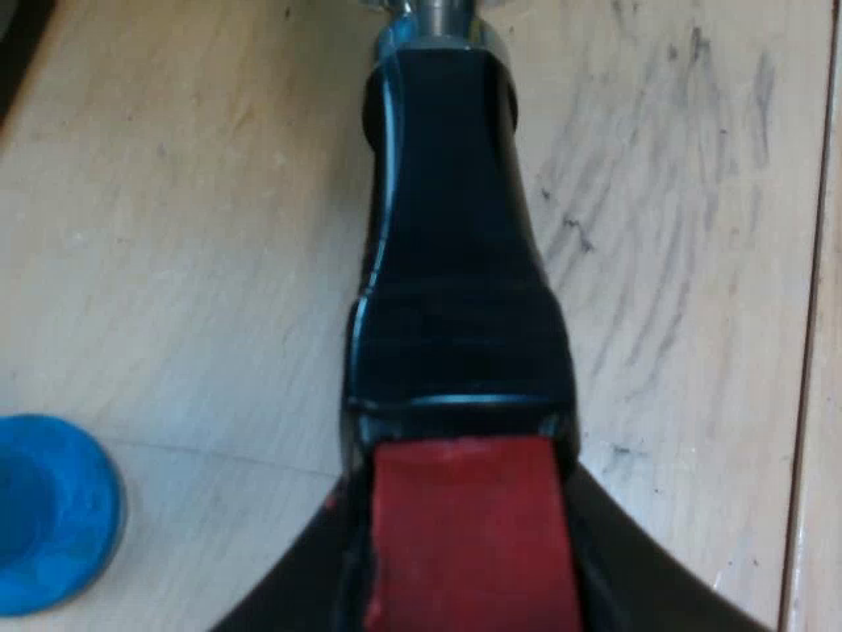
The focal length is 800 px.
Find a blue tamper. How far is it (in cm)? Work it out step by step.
Location: (46, 514)
Edge pixels: (62, 420), (62, 602)
Span in pixels = 602 − 420 = 182 px
True span ≈ 4.4 cm
Depth = focal length × true span / span in pixels = 800 × 4.4 / 182 = 19.3 cm
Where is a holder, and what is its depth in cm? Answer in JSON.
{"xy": [447, 263], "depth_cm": 10.6}
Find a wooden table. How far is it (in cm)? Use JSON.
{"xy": [198, 237], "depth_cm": 23.7}
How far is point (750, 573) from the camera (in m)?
0.205
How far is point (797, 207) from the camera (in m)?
0.240
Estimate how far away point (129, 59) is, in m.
0.257
